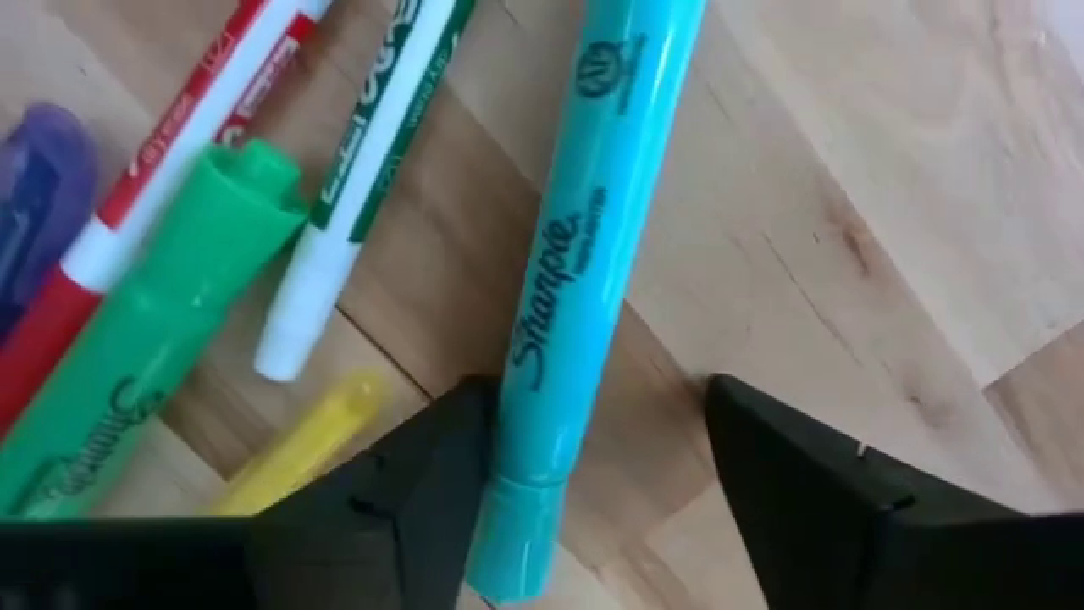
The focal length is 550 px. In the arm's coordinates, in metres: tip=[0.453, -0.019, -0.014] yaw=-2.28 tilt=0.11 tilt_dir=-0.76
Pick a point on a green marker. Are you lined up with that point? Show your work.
Green marker: pixel (341, 217)
Spot straight below the gripper: (603, 399)
Gap right in the image ≈ -0.044 m
Gap up in the image ≈ 0.037 m
Image right, in the arm's axes = (cos(yaw), sin(yaw)) = (cos(-2.28), sin(-2.28)) = (-0.651, -0.759)
Image up, in the arm's axes = (-sin(yaw), cos(yaw)) = (0.759, -0.651)
Move = gap right × image right + gap up × image up = -0.044 × (-0.651, -0.759) + 0.037 × (0.759, -0.651) = (0.057, 0.009) m
Target = tip + move = (0.453, -0.019) + (0.057, 0.009) = (0.510, -0.010) m
Length of the move = √(0.057² + 0.009²) = 0.058 m
Lined up (within 0.02 m)? 0.058 ≥ 0.02, so no
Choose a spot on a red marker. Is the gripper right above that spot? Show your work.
Red marker: pixel (243, 53)
Spot straight below the gripper: (603, 399)
Gap right in the image ≈ -0.057 m
Gap up in the image ≈ 0.062 m
Image right, in the arm's axes = (cos(yaw), sin(yaw)) = (cos(-2.28), sin(-2.28)) = (-0.651, -0.759)
Image up, in the arm's axes = (-sin(yaw), cos(yaw)) = (0.759, -0.651)
Move = gap right × image right + gap up × image up = -0.057 × (-0.651, -0.759) + 0.062 × (0.759, -0.651) = (0.084, 0.003) m
Target = tip + move = (0.453, -0.019) + (0.084, 0.003) = (0.537, -0.016) m
Length of the move = √(0.084² + 0.003²) = 0.084 m
Lined up (within 0.02 m)? 0.084 ≥ 0.02, so no
